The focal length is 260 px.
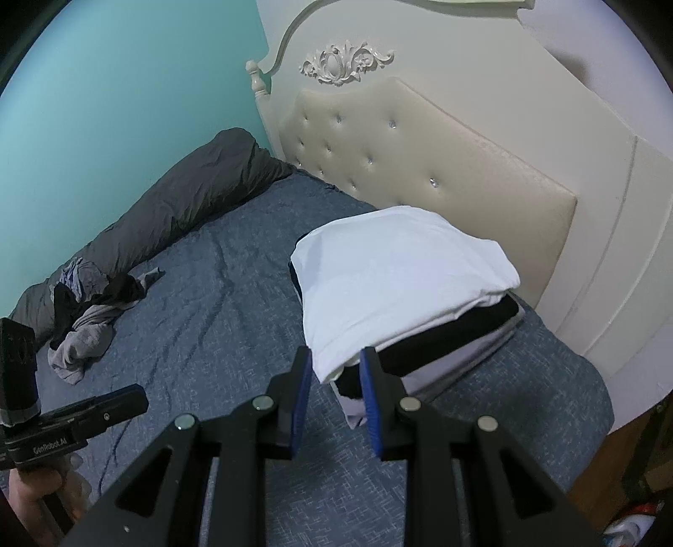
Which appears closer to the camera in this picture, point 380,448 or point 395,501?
point 380,448

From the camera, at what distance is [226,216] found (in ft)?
3.274

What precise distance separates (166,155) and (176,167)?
17.3 centimetres

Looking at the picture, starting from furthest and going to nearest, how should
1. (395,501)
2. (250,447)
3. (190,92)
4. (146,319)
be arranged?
(190,92) → (146,319) → (395,501) → (250,447)

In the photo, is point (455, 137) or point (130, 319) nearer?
point (455, 137)

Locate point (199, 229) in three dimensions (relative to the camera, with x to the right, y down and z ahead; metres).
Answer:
(-0.581, -0.241, 0.981)

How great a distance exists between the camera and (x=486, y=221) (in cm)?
39.4

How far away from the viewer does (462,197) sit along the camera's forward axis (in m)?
0.414

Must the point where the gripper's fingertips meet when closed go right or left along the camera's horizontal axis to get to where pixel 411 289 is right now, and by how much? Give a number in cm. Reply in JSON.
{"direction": "right", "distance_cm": 8.5}

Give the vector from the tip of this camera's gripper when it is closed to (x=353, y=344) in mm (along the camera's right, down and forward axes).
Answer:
(17, 22, 129)

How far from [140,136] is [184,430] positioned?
4.651ft

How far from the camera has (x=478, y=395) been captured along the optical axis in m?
0.316

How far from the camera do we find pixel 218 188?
0.925 metres

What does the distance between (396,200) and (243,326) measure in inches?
18.62

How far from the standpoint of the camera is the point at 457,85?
0.940 ft

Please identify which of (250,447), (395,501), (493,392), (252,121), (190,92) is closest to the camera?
(250,447)

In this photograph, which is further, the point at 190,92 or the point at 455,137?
the point at 190,92

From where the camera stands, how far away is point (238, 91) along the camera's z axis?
0.979 metres

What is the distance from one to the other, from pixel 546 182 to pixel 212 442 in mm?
440

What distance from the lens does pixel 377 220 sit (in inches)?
16.96

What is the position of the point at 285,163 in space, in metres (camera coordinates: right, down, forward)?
(-0.225, -0.552, 1.061)

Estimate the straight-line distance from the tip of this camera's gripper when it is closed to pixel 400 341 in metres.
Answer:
0.146

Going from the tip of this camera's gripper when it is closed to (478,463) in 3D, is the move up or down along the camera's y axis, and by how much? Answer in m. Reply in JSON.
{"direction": "down", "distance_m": 0.020}

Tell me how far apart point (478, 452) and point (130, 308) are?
106.0cm

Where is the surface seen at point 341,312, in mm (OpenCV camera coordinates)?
(7, 30, 298)

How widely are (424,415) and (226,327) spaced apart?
0.576m

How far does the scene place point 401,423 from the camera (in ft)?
0.266
